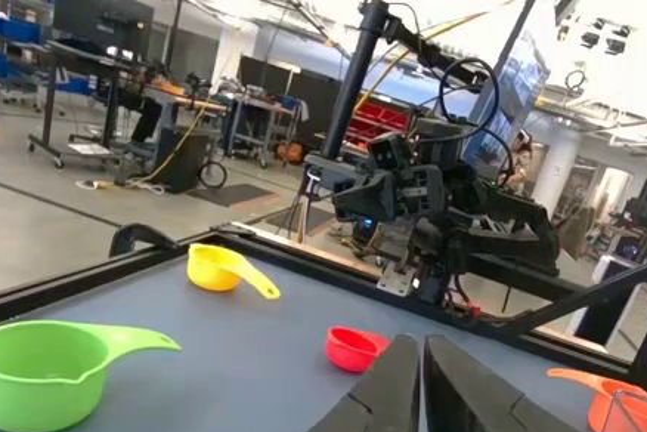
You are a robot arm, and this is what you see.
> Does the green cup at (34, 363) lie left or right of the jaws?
left
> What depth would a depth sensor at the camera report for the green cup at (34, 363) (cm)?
roughly 34.5 cm
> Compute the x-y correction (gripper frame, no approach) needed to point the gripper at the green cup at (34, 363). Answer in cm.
left by 26.1 cm, then down by 12.5 cm
